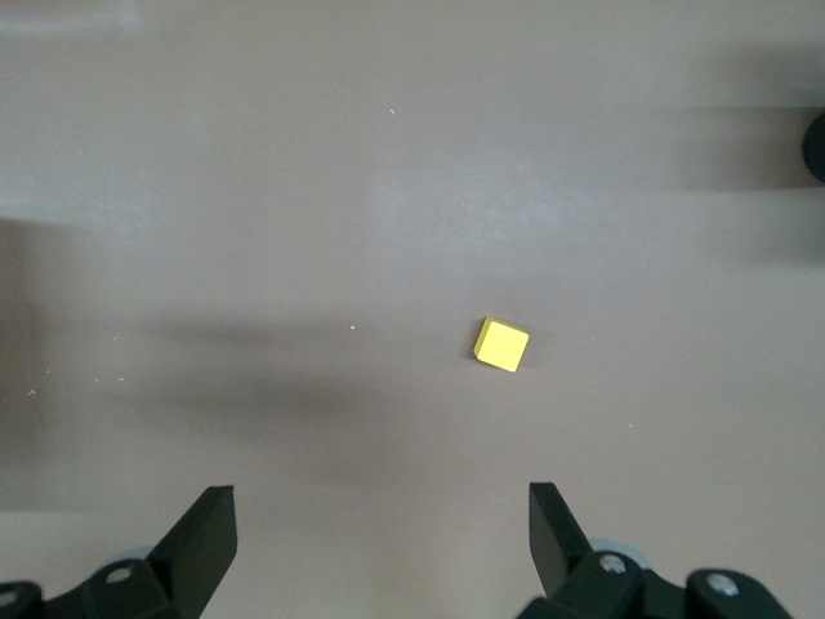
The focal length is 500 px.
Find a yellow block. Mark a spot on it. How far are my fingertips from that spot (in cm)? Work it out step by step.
Where the fingertips would meet: at (382, 493), depth ≈ 16.4 cm
Yellow block: at (503, 342), depth ≈ 60.3 cm
Forward = object depth - fingertip depth = 60.3 - 16.4 = 43.9 cm
Right of the fingertips ≈ 11.7 cm
Down from the fingertips ≈ -2.3 cm
Total distance = √(forward² + right² + down²) = √(43.9² + 11.7² + (-2.3)²) = 45.5 cm
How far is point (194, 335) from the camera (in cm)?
65.1
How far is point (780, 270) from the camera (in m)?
0.632
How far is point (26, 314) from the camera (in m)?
0.649
